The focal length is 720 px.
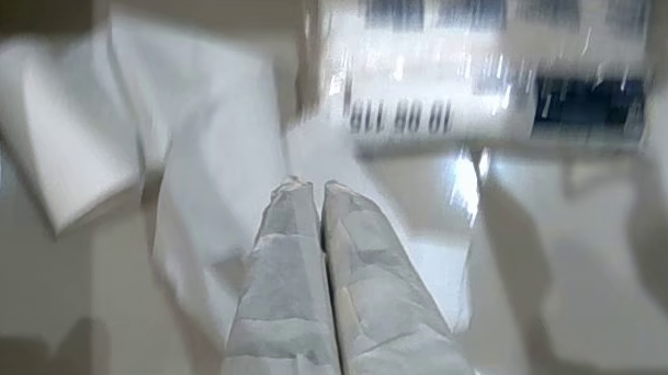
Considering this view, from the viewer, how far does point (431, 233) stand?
0.435 m

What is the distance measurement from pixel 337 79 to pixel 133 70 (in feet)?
0.387

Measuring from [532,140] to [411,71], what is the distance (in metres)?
0.078

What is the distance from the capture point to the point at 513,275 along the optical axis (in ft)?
1.439

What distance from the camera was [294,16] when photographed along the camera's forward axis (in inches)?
17.25

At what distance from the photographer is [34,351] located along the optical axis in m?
0.411

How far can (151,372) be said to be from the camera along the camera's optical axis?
417mm

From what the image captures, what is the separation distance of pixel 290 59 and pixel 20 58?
0.508 ft

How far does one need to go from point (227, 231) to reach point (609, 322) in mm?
235

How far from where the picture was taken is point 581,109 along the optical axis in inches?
16.14

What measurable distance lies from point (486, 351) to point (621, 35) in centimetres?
19.4

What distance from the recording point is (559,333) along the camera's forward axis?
1.437 feet

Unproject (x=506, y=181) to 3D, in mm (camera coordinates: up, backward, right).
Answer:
(3, -443, 101)

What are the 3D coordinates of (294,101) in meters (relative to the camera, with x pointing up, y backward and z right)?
(0.050, -0.426, -0.025)

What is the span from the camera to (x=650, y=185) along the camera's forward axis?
0.451 meters

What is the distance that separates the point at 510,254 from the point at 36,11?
1.057ft

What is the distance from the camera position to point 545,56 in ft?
1.346

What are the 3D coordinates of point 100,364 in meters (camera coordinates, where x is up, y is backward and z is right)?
(-0.108, -0.415, -0.144)
